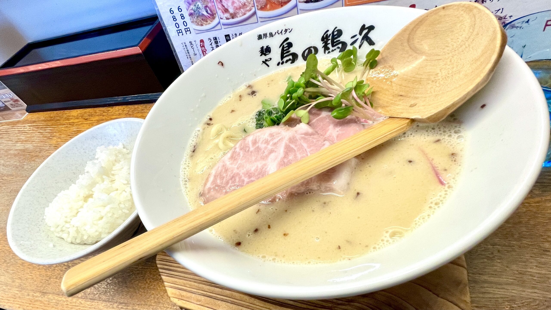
**Question:** I'd like to know the distance between the small white bowl located at (59, 180) and the green vegetable in broth located at (322, 91). Give it in cm.
**Answer:** 21.6 centimeters

**Question:** Check the length of the small white bowl located at (59, 180). Give it in cm.
**Answer:** 12.5 centimeters

